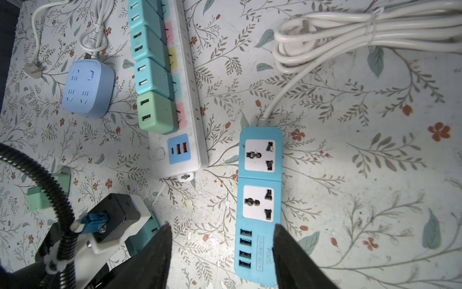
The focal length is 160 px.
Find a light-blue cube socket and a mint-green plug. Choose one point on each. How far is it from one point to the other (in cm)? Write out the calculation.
Light-blue cube socket: pixel (87, 87), depth ≈ 29.8 cm
Mint-green plug: pixel (37, 201), depth ≈ 32.1 cm
Offset across the image ≈ 23.6 cm
Depth offset = 32.1 − 29.8 = 2.3 cm
Distance = √(offset across the image² + depth offset²) = √(23.6² + 2.3²) = 23.7 cm
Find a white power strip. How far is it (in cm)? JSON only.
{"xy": [180, 100], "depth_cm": 22.8}
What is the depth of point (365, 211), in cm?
17.3
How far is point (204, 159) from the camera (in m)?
0.222
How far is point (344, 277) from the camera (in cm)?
17.3
